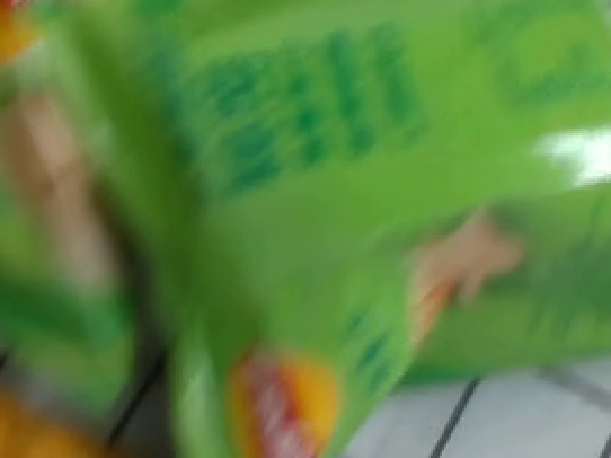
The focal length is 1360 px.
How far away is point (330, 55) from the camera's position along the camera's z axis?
31.2 cm

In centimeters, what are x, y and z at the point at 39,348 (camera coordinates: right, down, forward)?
(-6.3, 2.8, 32.1)

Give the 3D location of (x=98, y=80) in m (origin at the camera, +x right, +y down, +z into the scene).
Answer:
(-0.047, -0.034, 0.314)

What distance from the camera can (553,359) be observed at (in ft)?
1.14

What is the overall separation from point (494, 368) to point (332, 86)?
0.301 ft

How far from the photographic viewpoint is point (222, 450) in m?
0.31

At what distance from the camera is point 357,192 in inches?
11.96

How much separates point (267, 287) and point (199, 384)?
29mm

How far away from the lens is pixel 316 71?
1.019 feet

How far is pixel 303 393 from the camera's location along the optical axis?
0.995 feet

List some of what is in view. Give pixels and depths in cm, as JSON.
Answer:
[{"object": "long green bag", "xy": [517, 163], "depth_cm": 30.2}]

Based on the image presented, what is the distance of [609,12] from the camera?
1.007 feet

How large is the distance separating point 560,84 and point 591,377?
0.09 metres

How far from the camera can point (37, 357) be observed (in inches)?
12.69

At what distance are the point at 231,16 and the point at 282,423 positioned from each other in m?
0.10
